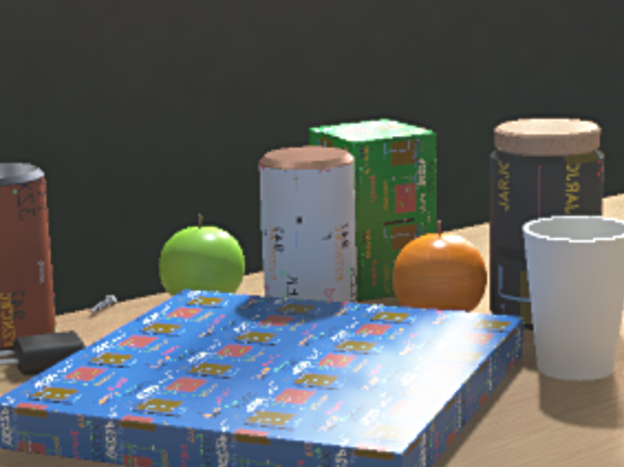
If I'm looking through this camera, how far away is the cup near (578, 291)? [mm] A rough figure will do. Around 910 millimetres
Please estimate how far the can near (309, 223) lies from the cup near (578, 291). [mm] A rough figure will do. Around 203 millimetres
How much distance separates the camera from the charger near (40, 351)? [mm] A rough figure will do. Around 962 millimetres
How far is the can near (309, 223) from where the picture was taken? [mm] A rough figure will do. Around 1021 millimetres
